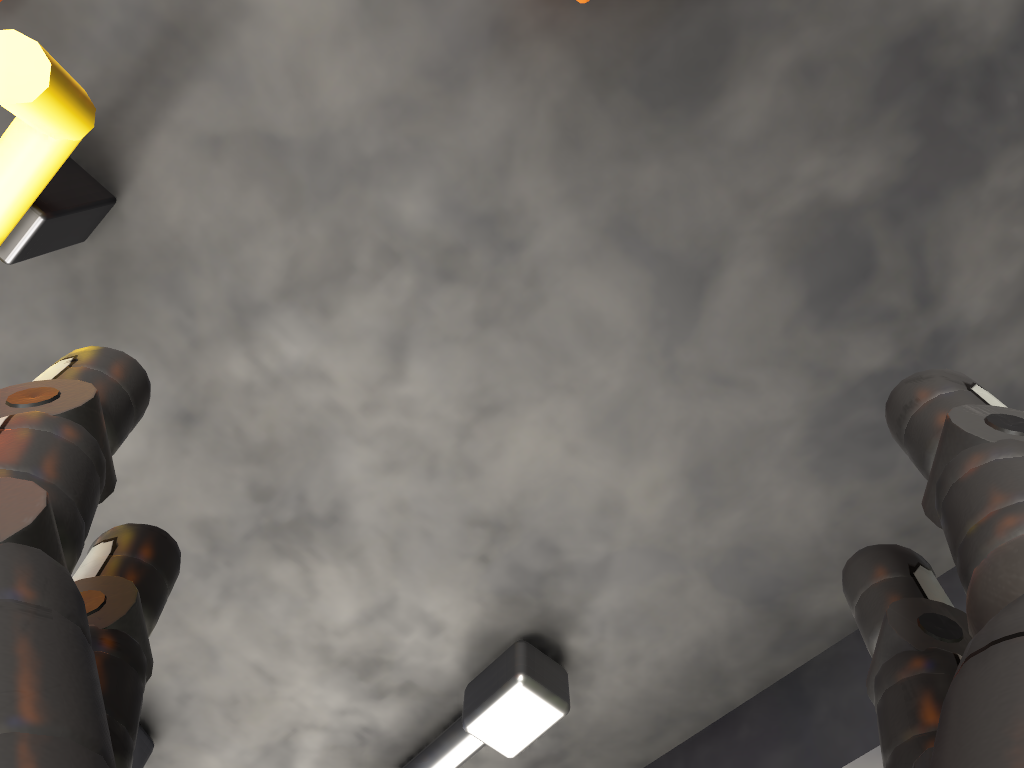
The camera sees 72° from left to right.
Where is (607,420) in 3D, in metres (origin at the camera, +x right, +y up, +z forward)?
(0.041, -0.016, 0.298)

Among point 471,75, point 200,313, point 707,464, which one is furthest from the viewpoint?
point 707,464

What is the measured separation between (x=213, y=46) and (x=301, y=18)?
3.3 centimetres

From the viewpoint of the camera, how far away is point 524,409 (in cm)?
29.7

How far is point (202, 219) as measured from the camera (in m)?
0.269

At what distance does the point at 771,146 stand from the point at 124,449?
0.957 ft

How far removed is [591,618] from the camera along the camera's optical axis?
0.337 meters

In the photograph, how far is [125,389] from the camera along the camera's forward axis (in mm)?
118

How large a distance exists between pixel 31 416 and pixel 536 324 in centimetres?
20.5

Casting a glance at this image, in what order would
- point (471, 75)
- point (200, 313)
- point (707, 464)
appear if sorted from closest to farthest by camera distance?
point (471, 75) < point (200, 313) < point (707, 464)

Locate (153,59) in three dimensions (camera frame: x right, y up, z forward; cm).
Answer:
(-12.7, 11.5, 24.8)

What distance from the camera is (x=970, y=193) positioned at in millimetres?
263

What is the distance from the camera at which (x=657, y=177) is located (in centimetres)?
26.1

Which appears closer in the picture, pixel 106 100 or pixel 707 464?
pixel 106 100

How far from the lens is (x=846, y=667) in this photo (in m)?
0.328

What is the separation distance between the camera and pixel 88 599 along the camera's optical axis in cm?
11.6

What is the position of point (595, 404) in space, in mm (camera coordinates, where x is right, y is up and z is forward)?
(35, -9, 296)

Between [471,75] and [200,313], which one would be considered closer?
[471,75]

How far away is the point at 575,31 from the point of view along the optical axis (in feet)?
0.799

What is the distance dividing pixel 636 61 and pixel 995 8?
0.123 metres

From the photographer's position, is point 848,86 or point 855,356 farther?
point 855,356

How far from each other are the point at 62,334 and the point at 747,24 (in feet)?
0.943

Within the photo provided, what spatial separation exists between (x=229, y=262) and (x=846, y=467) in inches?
10.68
